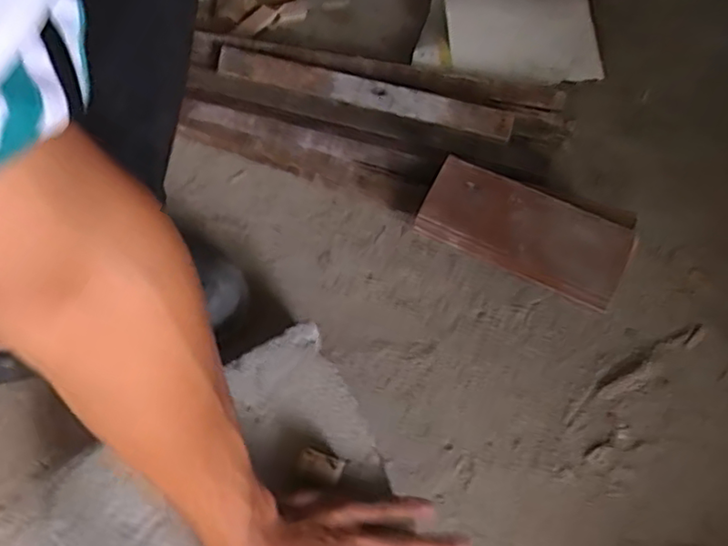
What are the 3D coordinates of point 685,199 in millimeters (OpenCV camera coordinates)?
(361, -82, 712)

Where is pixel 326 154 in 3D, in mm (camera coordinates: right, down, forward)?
(-42, -131, 701)

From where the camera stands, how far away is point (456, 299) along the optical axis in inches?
25.08

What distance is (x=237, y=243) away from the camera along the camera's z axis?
2.170 ft

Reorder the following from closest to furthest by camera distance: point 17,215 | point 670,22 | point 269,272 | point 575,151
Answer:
point 17,215
point 269,272
point 575,151
point 670,22

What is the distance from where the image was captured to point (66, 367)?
26.1 centimetres

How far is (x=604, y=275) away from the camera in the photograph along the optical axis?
594 mm

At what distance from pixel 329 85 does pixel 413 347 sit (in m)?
0.31

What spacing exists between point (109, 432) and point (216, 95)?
1.659ft

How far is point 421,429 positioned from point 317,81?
402 millimetres

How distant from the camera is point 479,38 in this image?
766mm

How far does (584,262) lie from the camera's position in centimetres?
60.6

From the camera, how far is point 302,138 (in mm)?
692

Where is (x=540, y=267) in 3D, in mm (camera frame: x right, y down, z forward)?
(169, -5, 605)

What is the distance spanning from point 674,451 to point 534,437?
0.12 metres

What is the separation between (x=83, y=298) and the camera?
0.24 meters

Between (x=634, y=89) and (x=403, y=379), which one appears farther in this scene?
(x=634, y=89)

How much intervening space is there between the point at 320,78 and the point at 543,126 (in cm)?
26.0

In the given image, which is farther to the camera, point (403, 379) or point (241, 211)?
point (241, 211)

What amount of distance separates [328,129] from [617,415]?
1.346 feet

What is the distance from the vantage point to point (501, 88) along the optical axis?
2.405 ft

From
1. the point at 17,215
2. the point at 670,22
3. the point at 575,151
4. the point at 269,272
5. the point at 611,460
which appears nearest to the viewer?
the point at 17,215

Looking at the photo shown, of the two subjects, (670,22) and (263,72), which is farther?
(670,22)
